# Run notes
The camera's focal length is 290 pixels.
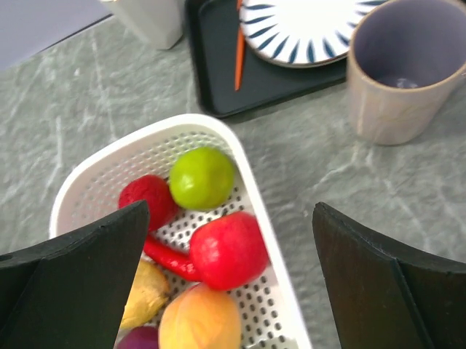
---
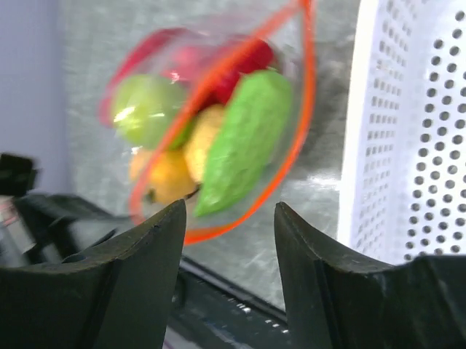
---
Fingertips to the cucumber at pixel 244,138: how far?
It's 7.5 cm.
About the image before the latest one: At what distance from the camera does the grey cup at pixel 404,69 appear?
It's about 28.5 cm away.
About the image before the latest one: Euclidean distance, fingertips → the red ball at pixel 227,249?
The red ball at pixel 227,249 is 11.9 cm away.
